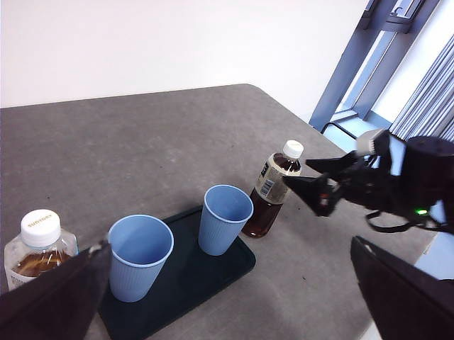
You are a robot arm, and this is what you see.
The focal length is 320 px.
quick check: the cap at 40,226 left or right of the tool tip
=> Left
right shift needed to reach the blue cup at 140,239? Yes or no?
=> No
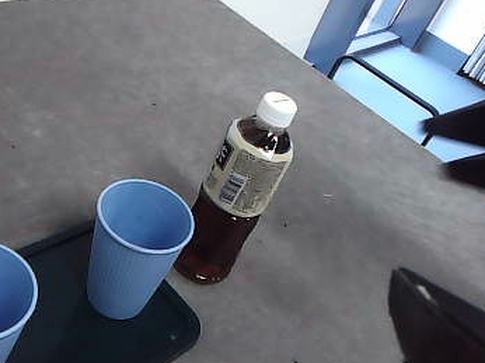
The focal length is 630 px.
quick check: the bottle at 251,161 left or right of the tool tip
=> Right
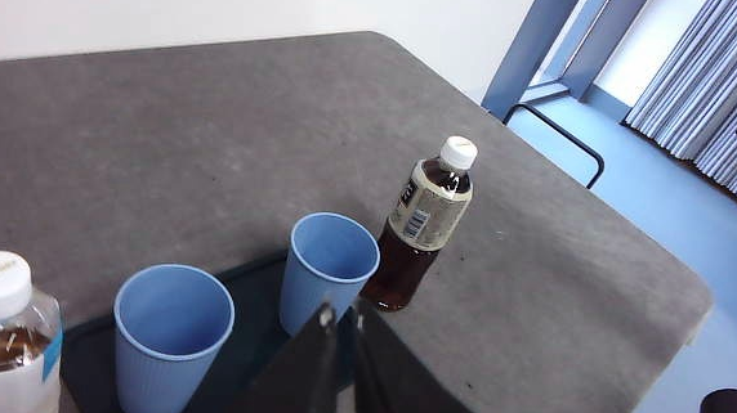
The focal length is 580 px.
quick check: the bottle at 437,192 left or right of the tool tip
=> Right
